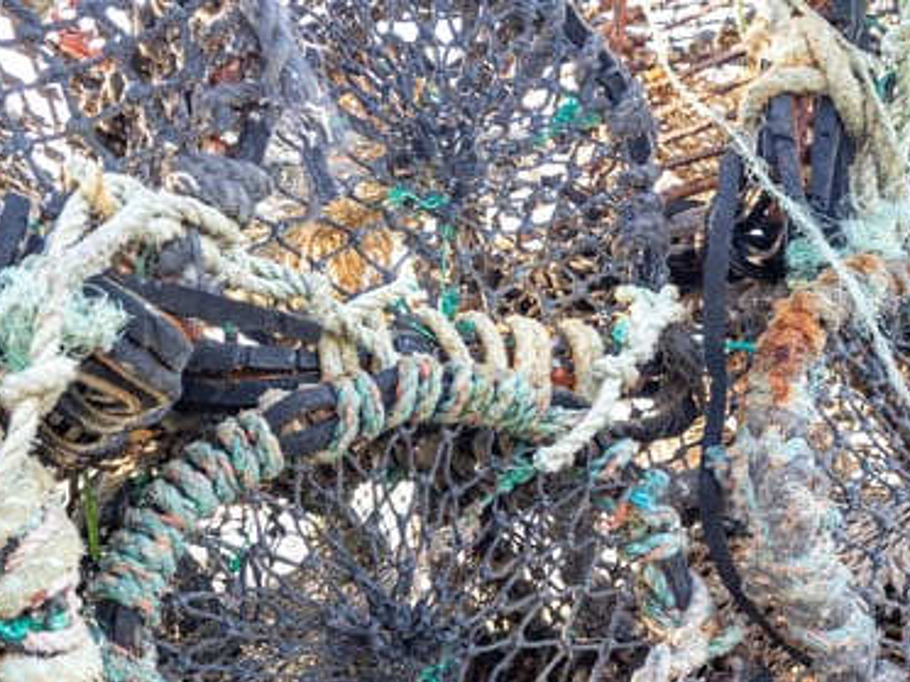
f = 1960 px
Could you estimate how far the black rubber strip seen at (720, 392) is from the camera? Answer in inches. Looking through the camera, the black rubber strip seen at (720, 392) is about 50.5 in away.
